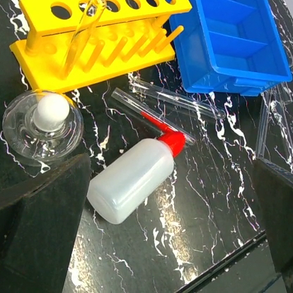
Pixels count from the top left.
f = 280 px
Find the depth of the bottle @ (133, 180). Reply in plain English.
Maybe 0.313 m.

Could you tell me how far to the left or right the bottle @ (133, 180) is from the fingers? Reply in plain English.
Roughly 0.047 m left.

